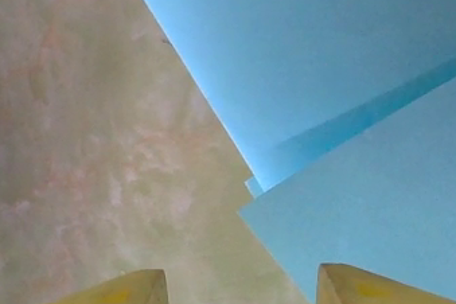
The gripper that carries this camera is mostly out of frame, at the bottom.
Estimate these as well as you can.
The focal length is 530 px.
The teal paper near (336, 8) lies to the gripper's right.
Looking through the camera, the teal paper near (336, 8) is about 0.141 m away.
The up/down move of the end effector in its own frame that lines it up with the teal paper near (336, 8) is 0.032 m up.
